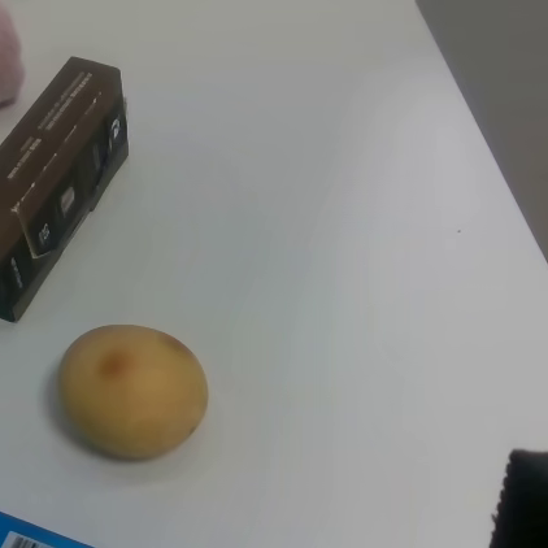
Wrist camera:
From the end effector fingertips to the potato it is 242 mm.
